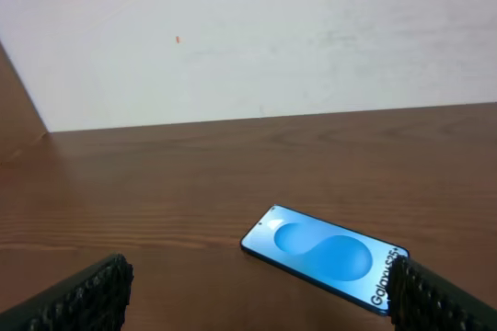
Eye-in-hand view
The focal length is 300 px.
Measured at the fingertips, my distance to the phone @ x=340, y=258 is 21.5 centimetres.
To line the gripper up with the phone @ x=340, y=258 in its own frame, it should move 7.6 centimetres right and 13.5 centimetres down.
